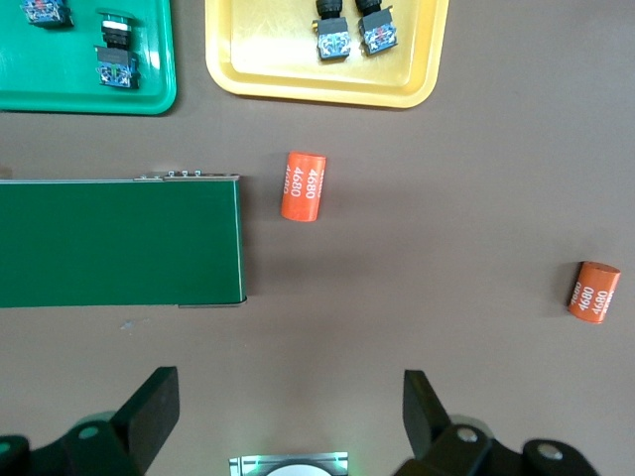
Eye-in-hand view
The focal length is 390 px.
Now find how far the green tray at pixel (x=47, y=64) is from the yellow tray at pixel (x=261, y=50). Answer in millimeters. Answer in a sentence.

Taking depth into account, the yellow tray at pixel (x=261, y=50) and the green tray at pixel (x=47, y=64) are 249 mm apart.

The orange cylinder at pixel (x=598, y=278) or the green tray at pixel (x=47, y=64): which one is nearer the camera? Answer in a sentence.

Between the orange cylinder at pixel (x=598, y=278) and the green tray at pixel (x=47, y=64), the one that comes first in depth is the green tray.

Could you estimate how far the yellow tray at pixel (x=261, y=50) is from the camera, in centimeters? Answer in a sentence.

The yellow tray at pixel (x=261, y=50) lies at roughly 45.0 cm from the camera.

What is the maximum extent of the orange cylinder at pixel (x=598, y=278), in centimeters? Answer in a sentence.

The physical length of the orange cylinder at pixel (x=598, y=278) comes to roughly 8.5 cm.

